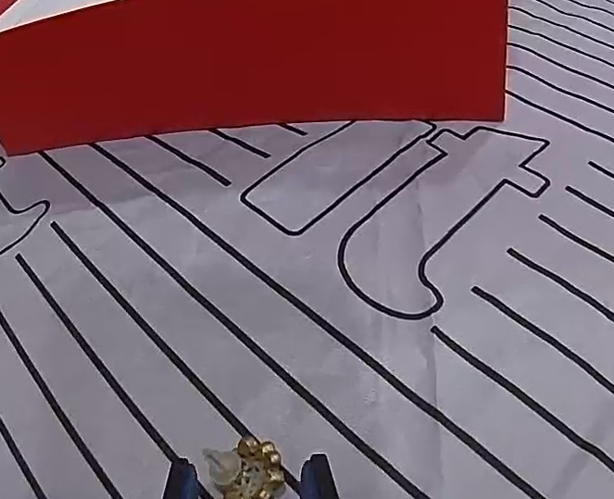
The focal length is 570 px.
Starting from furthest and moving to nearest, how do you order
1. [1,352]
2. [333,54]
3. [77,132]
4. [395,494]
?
[77,132]
[333,54]
[1,352]
[395,494]

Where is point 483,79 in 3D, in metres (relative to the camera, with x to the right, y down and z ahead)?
(0.065, -0.064, 0.198)

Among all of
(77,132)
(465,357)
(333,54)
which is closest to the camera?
(465,357)

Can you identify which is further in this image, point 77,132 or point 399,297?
point 77,132

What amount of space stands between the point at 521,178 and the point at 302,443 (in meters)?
0.12

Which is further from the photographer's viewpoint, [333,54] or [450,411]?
[333,54]

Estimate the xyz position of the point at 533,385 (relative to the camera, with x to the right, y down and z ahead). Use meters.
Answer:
(0.060, 0.033, 0.138)

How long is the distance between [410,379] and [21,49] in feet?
0.63

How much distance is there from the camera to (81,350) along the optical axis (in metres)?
0.17

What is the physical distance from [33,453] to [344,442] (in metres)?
0.09

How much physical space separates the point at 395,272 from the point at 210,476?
0.260 ft

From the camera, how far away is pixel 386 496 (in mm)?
125

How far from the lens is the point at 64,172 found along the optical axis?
23.3 cm

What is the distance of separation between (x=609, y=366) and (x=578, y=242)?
0.04m

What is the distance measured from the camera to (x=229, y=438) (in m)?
0.14

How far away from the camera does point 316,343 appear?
0.518 feet

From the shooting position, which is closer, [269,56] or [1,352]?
[1,352]

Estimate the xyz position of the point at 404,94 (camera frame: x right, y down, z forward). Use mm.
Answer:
(37, -58, 209)

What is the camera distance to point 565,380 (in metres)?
0.14

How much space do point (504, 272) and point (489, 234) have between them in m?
0.01

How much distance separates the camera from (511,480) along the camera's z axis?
0.402ft

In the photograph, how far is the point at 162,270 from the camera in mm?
185

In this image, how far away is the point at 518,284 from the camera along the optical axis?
0.16 meters
